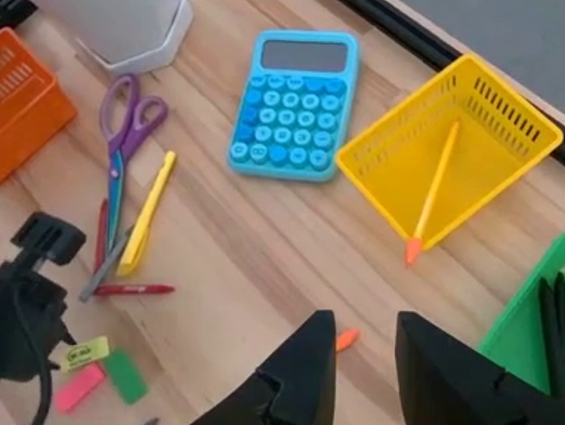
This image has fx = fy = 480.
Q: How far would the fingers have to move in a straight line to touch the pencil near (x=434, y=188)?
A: 31.4 cm
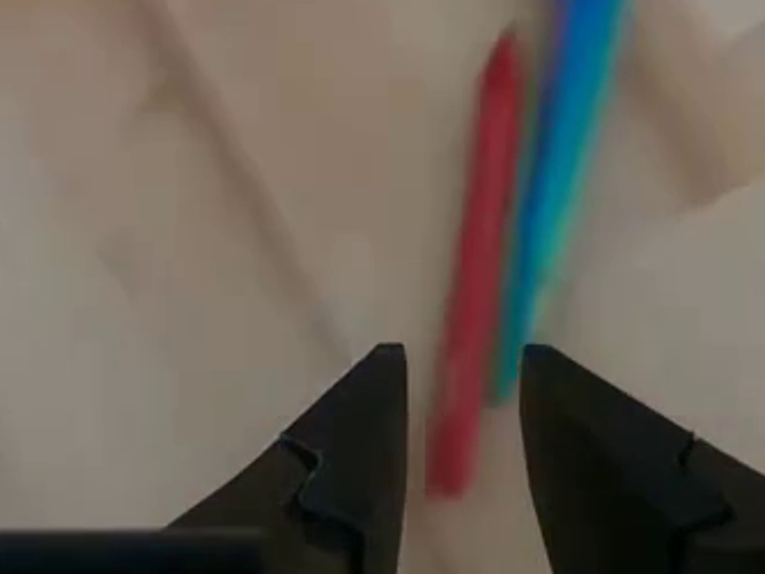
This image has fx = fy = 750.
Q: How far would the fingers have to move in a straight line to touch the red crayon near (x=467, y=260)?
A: 3.3 cm
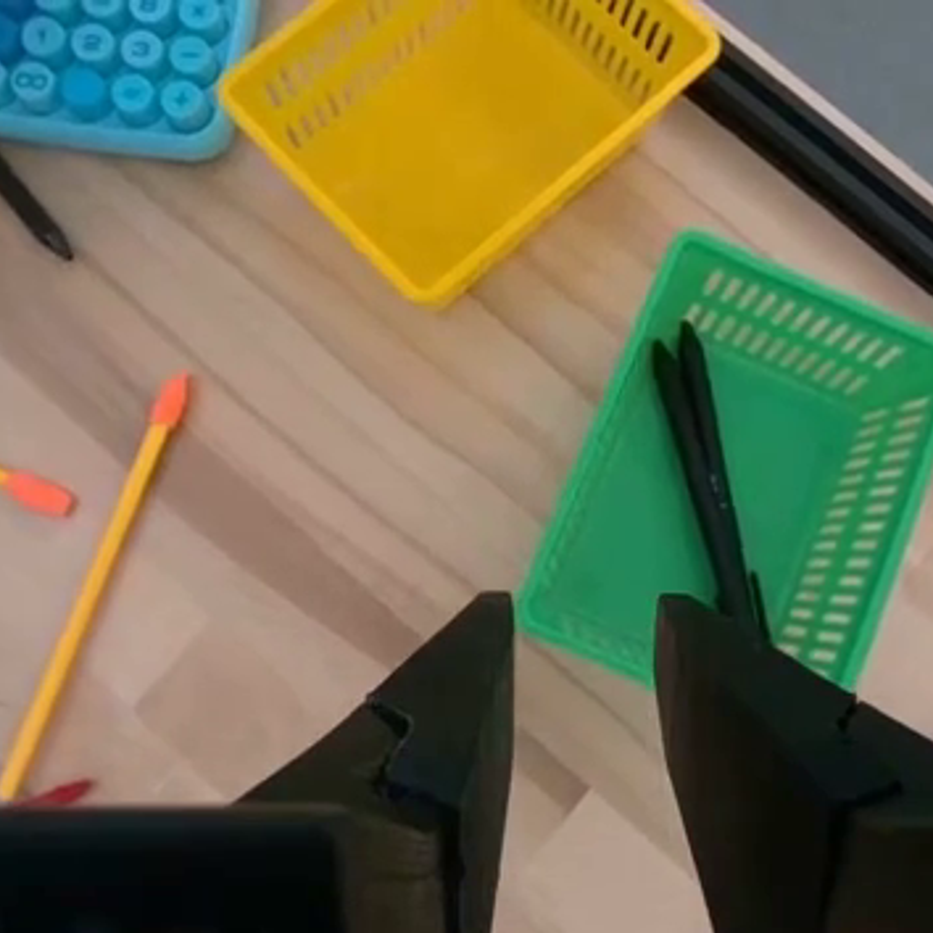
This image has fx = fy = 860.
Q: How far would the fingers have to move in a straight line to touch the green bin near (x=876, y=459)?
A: 25.2 cm
